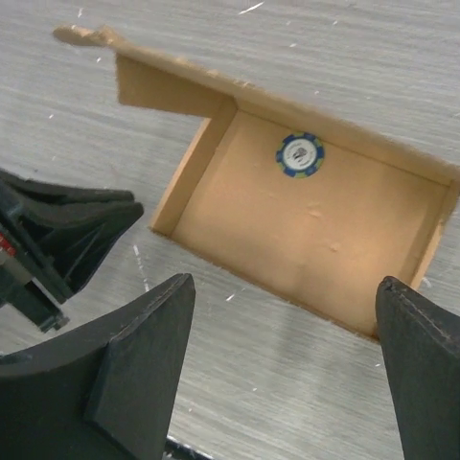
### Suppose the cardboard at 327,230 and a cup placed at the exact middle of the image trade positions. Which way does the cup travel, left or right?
Right.

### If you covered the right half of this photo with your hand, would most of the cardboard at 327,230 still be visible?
No.

